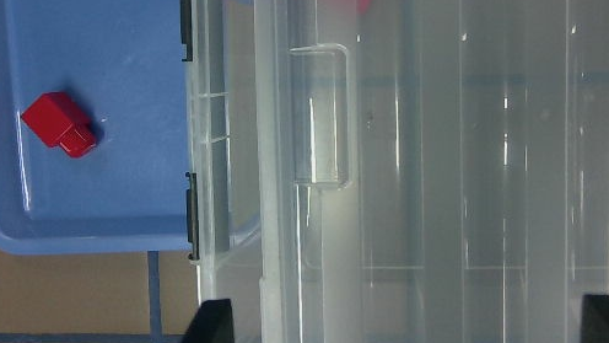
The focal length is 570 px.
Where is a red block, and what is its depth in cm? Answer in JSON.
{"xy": [59, 122], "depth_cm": 47.9}
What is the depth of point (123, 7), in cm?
49.8
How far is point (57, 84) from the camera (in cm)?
50.6
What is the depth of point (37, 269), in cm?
52.0
